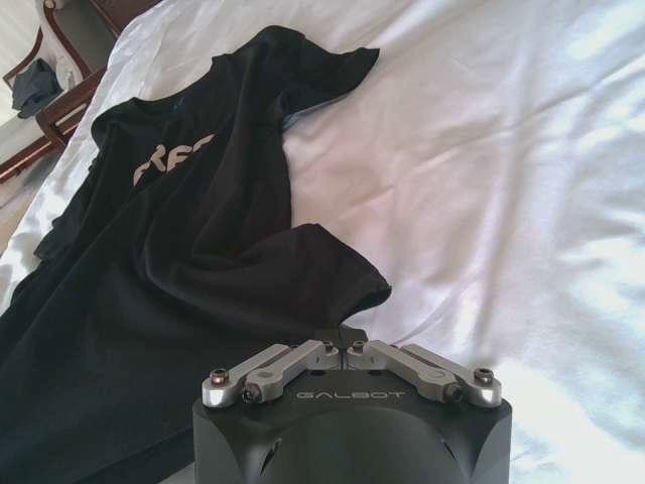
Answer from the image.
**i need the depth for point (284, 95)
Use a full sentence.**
The depth of point (284, 95) is 0.480 metres.

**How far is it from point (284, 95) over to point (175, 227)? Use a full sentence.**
Point (284, 95) and point (175, 227) are 0.207 metres apart.

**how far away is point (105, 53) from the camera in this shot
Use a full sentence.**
The camera's distance to point (105, 53) comes out to 2.901 metres.

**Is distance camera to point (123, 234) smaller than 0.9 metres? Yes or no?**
Yes.

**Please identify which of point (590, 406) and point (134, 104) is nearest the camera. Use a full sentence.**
Of point (590, 406) and point (134, 104), nearest the camera position is point (590, 406).

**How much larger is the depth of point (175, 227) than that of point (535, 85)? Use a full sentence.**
The depth of point (175, 227) minus the depth of point (535, 85) comes out to 0.093 metres.

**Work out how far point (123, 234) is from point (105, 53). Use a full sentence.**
The straight-line distance between point (123, 234) and point (105, 53) is 3.140 metres.

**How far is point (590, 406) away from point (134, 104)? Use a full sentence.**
The distance of point (590, 406) from point (134, 104) is about 0.763 metres.

